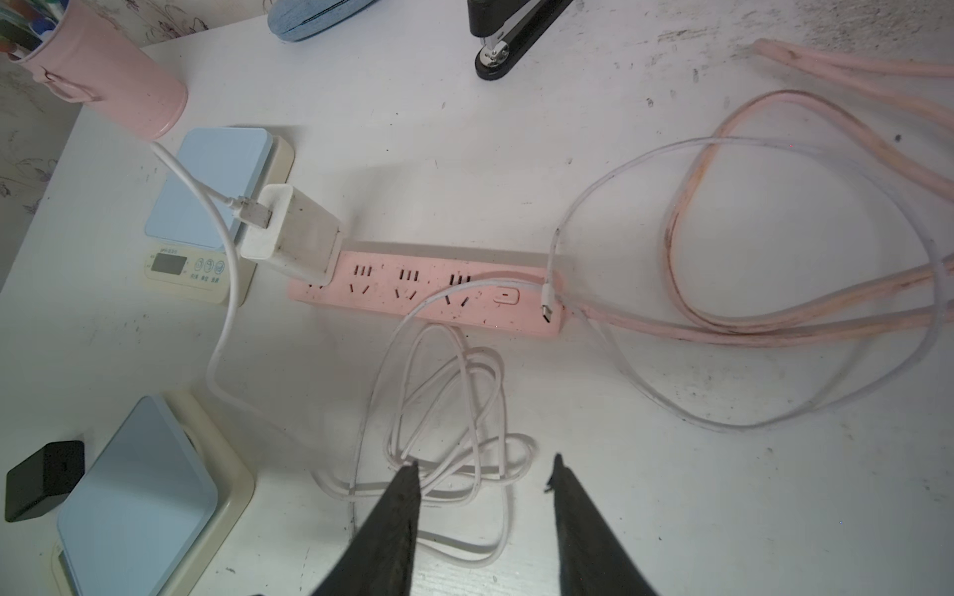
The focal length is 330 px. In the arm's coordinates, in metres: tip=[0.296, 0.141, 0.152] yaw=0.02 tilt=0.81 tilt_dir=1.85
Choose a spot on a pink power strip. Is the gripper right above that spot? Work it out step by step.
Pink power strip: at (385, 284)
Going straight down, the gripper lands at: (537, 442)
Offset right in the image ≈ -0.109 m
Offset up in the image ≈ 0.106 m
Image right, in the arm's axes = (cos(yaw), sin(yaw)) = (cos(0.02), sin(0.02)) = (1.000, 0.020)
Image up, in the arm's axes = (-sin(yaw), cos(yaw)) = (-0.020, 1.000)
Move = offset right × image right + offset up × image up = -0.109 × (1.000, 0.020) + 0.106 × (-0.020, 1.000) = (-0.111, 0.104) m
New position = tip + move = (0.296, 0.141) + (-0.111, 0.104) = (0.185, 0.245) m
Length of the move = √((-0.111)² + 0.104²) = 0.152 m
Lined up (within 0.02 m)? 0.152 ≥ 0.02, so no
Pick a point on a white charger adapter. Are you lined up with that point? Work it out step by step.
White charger adapter: at (296, 245)
Going straight down, the gripper lands at: (537, 442)
Offset right in the image ≈ -0.158 m
Offset up in the image ≈ 0.124 m
Image right, in the arm's axes = (cos(yaw), sin(yaw)) = (cos(0.02), sin(0.02)) = (1.000, 0.020)
Image up, in the arm's axes = (-sin(yaw), cos(yaw)) = (-0.020, 1.000)
Move = offset right × image right + offset up × image up = -0.158 × (1.000, 0.020) + 0.124 × (-0.020, 1.000) = (-0.160, 0.121) m
New position = tip + move = (0.296, 0.141) + (-0.160, 0.121) = (0.136, 0.262) m
Length of the move = √((-0.160)² + 0.121²) = 0.201 m
Lined up (within 0.02 m)? 0.201 ≥ 0.02, so no
